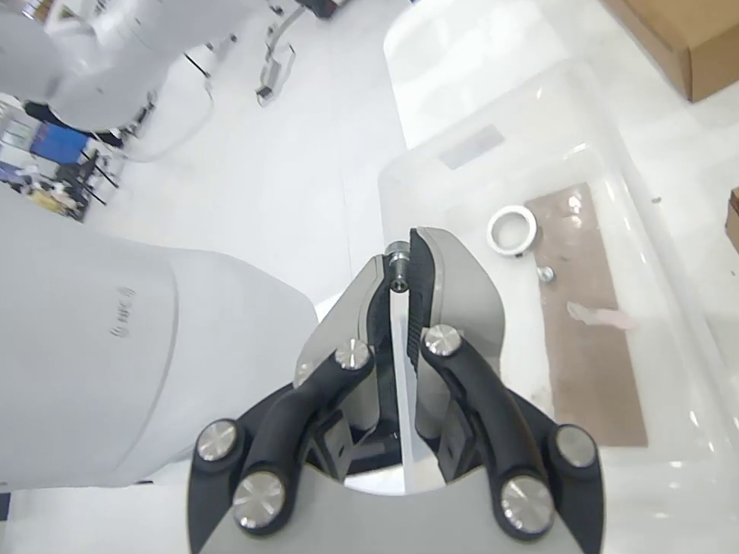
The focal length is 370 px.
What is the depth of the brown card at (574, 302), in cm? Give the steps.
True size ~ 21.5 cm
Opposite edges: (552, 194), (605, 446)
Apparent size = sqrt((605 - 552)**2 + (446 - 194)**2) = 258 px
Distance from the camera = focal length * true size / apparent size = 370 * 21.5 / 258 = 30.8 cm
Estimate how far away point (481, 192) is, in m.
0.394
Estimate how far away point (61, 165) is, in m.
3.570
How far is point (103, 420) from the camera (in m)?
0.251
